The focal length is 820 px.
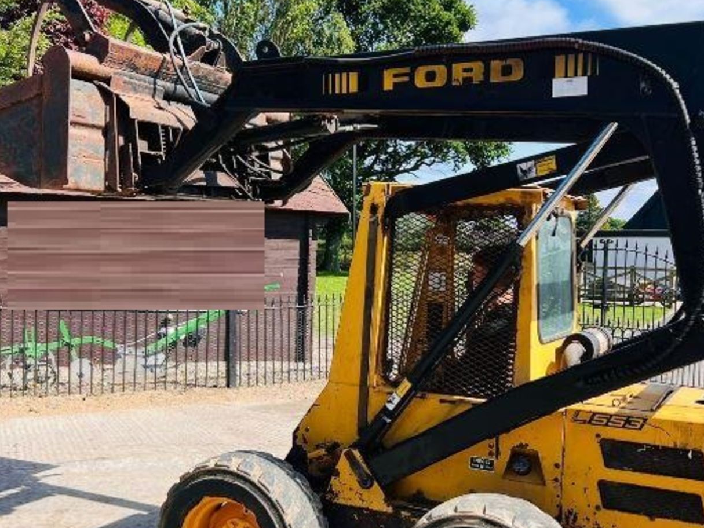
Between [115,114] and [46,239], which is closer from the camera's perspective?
[115,114]

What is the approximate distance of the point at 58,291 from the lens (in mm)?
13655

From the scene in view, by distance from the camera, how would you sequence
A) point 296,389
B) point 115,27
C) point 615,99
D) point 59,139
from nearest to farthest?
point 615,99
point 59,139
point 296,389
point 115,27

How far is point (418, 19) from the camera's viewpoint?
3867 centimetres

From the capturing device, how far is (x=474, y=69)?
4091mm

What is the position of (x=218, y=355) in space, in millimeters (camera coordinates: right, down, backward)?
(-2362, 1625, -14661)

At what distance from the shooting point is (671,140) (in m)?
3.63

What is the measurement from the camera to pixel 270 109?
4626 millimetres

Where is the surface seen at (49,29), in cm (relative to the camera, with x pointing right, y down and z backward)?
(-515, -399, -1466)

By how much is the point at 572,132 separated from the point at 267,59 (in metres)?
1.71

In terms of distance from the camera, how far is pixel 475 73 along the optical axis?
13.4 ft

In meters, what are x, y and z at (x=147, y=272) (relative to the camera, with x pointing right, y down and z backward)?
(-3.44, 0.16, -14.14)

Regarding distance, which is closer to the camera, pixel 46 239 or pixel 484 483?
pixel 484 483

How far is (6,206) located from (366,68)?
11118 millimetres

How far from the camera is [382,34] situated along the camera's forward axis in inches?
1525

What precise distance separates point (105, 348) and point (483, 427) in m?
11.1

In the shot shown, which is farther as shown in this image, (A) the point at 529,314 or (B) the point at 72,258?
(B) the point at 72,258

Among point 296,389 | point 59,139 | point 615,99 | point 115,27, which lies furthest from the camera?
point 115,27

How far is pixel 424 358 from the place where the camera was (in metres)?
4.02

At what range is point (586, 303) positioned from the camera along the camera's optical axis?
1308 cm

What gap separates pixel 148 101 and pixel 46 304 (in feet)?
31.2

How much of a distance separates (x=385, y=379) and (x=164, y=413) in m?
6.98

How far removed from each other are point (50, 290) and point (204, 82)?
30.5 ft
